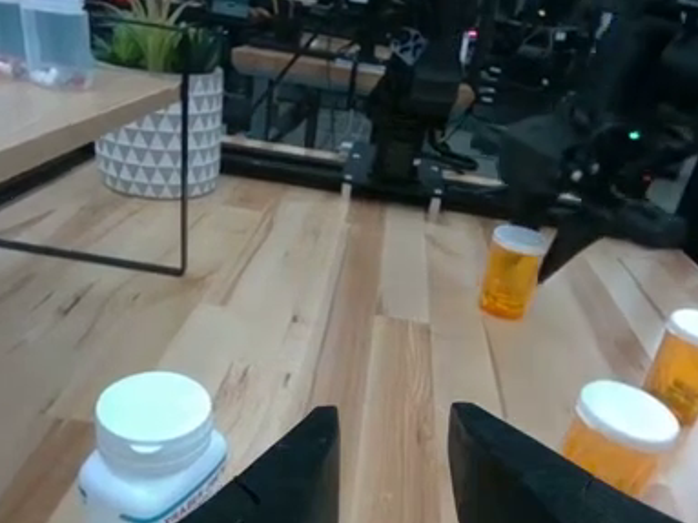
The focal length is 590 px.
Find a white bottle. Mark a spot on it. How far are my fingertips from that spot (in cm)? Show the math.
Where the fingertips would meet: pixel (393, 432), depth ≈ 11.0 cm
White bottle: pixel (148, 476), depth ≈ 19.5 cm
Forward = object depth − fingertip depth = 19.5 − 11.0 = 8.5 cm
Right of the fingertips ≈ -7.3 cm
Down from the fingertips ≈ 3.0 cm
Total distance = √(forward² + right² + down²) = √(8.5² + (-7.3)² + 3.0²) = 11.6 cm
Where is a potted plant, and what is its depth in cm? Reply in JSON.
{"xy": [153, 46], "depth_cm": 56.0}
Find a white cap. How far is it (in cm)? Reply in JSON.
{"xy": [622, 412], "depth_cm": 27.0}
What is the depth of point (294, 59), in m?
2.003
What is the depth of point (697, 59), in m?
0.348
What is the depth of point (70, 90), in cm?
33.3
